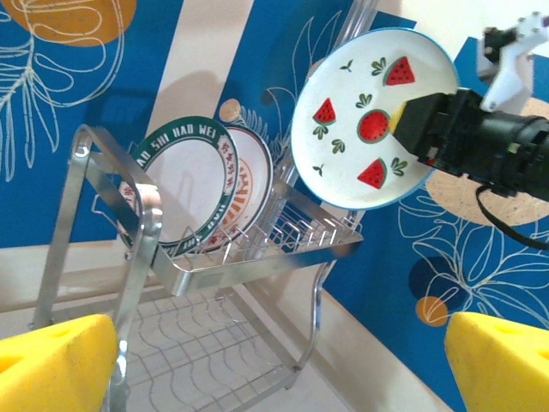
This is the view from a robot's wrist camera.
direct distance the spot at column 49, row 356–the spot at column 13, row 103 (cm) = 50.7
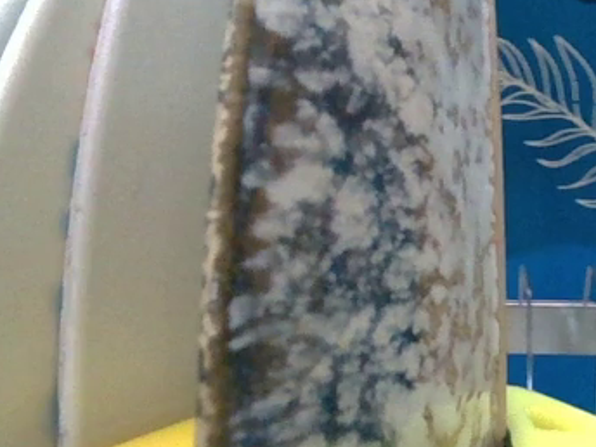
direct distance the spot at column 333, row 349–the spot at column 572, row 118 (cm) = 36.1
